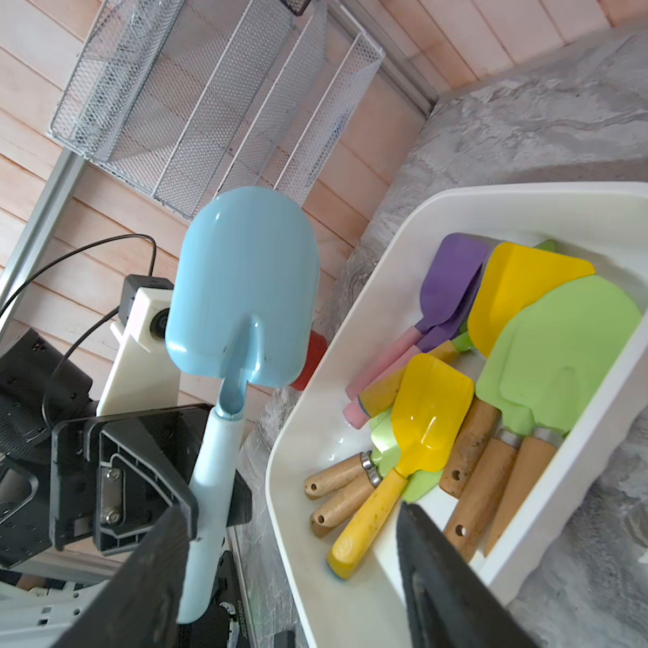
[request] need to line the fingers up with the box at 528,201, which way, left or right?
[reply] Right.
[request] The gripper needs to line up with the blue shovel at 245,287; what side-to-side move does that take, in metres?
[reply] 0.023 metres left.
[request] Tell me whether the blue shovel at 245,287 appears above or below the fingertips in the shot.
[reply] Above.
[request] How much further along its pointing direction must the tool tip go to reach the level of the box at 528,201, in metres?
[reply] Approx. 0.234 metres.
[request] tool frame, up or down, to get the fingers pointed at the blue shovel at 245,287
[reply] Up.
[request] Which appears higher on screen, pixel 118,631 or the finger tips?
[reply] The finger tips.
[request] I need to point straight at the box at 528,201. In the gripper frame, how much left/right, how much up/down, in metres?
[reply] 0.182 metres right and 0.039 metres up.
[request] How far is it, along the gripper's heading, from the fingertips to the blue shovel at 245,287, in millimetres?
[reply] Approx. 80 millimetres.
